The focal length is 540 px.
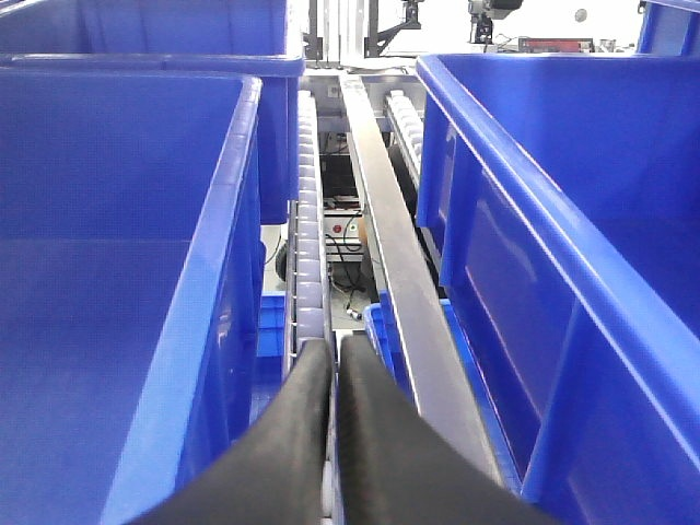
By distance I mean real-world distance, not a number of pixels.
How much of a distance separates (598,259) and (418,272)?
183 mm

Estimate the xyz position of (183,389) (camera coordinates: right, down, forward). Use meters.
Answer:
(-0.045, 0.044, 0.158)

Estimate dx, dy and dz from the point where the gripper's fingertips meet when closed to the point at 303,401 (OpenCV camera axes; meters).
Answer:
(-0.006, -0.003, -0.033)

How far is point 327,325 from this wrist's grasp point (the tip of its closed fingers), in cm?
32.4

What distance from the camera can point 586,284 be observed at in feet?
0.651

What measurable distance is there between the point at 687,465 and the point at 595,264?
71 millimetres

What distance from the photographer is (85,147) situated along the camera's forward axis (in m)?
0.456

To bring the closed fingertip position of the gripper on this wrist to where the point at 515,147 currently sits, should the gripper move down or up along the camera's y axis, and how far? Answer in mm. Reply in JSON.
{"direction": "up", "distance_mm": 80}

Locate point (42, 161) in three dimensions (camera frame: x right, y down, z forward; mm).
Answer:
(-251, -65, 461)

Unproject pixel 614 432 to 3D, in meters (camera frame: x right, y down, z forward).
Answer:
(0.104, 0.074, 0.206)

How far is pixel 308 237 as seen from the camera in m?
0.555

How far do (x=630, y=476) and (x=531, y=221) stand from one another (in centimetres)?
10.7

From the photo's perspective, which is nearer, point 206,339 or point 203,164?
point 206,339

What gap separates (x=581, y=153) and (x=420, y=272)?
25.2 centimetres

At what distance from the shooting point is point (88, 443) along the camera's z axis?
0.315m

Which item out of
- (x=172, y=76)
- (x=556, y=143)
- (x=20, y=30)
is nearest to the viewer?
(x=172, y=76)

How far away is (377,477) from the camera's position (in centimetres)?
6.8

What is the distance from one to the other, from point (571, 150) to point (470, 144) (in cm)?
24.5

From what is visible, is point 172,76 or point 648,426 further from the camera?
point 172,76

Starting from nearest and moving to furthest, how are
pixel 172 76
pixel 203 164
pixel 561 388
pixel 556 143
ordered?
pixel 561 388 → pixel 172 76 → pixel 203 164 → pixel 556 143

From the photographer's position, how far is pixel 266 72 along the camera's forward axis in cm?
45.9

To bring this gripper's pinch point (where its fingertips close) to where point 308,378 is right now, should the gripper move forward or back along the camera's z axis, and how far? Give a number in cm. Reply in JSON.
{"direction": "back", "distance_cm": 2.6}

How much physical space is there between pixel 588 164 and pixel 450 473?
526 millimetres

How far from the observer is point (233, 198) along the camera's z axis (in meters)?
0.263

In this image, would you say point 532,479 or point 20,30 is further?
point 20,30

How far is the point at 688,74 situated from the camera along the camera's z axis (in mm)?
493

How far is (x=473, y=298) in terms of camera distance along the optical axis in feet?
1.313
